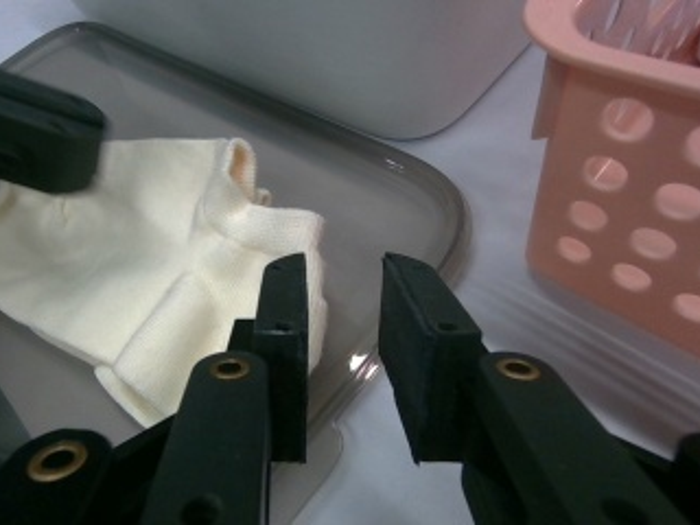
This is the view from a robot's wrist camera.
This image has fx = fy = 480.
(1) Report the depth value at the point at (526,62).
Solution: 21.8 cm from the camera.
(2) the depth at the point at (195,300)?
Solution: 13.2 cm.
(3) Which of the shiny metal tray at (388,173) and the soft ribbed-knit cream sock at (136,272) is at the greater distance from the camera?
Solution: That's the shiny metal tray.
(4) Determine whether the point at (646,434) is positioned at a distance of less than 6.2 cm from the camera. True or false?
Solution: false
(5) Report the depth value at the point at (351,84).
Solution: About 18.3 cm from the camera.
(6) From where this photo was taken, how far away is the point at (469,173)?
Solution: 18.7 cm or so.
